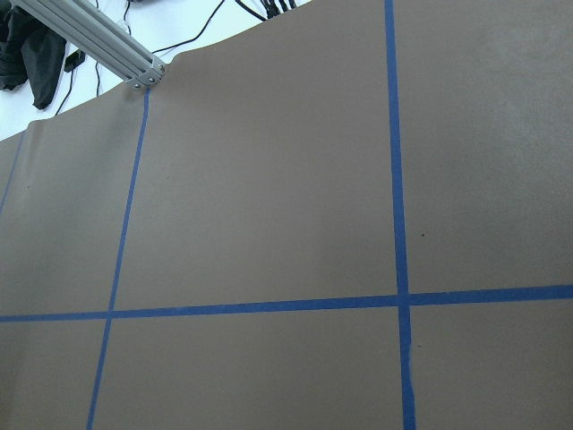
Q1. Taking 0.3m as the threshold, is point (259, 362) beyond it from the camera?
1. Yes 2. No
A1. 1. Yes

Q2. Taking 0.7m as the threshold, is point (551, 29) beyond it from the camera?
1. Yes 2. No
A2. 2. No

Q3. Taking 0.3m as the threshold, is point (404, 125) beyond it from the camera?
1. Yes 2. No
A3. 1. Yes

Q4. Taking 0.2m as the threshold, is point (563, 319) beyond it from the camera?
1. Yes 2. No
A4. 1. Yes

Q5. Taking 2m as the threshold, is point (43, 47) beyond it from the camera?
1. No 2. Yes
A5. 1. No

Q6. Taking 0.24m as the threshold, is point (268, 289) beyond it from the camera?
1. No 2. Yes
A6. 2. Yes

